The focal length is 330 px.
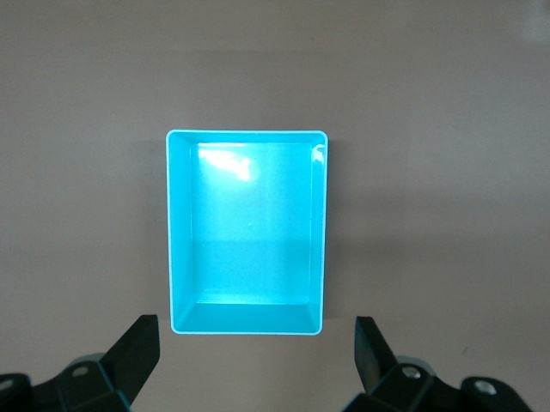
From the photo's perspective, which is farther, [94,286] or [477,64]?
[94,286]

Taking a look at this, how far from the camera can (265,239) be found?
61.8cm

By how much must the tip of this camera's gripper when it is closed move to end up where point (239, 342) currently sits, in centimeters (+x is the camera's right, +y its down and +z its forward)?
(-6.4, 19.4, 47.8)

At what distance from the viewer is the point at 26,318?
632 millimetres

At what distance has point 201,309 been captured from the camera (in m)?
0.606

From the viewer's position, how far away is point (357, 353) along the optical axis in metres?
0.148

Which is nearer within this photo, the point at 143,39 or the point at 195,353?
the point at 143,39

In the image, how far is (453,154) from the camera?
603mm

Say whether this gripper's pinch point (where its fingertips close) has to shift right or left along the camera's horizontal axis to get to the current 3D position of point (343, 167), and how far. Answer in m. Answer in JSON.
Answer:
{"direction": "right", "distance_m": 0.129}

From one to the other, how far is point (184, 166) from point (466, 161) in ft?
1.658

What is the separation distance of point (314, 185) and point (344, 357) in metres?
0.343

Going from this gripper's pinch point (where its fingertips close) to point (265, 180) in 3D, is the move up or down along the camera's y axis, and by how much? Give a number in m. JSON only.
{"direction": "up", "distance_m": 0.115}

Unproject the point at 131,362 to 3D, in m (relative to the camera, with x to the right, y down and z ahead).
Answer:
(-0.055, 0.058, 0.125)

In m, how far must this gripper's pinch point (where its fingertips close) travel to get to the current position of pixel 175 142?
0.422

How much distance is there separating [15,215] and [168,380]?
1.395 feet

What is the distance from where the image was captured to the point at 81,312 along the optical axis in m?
0.632

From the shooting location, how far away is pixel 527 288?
634 millimetres

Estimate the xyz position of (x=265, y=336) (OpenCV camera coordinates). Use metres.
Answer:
(-0.024, 0.246, 0.642)

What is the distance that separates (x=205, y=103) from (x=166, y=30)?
0.461 feet

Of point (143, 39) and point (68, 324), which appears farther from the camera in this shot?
point (68, 324)

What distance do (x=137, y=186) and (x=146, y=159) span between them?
2.10 inches

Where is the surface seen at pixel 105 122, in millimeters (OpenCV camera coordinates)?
(-308, -156, 591)

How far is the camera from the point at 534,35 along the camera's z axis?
580 millimetres

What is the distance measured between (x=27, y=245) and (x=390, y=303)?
691mm

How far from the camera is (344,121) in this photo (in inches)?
23.41
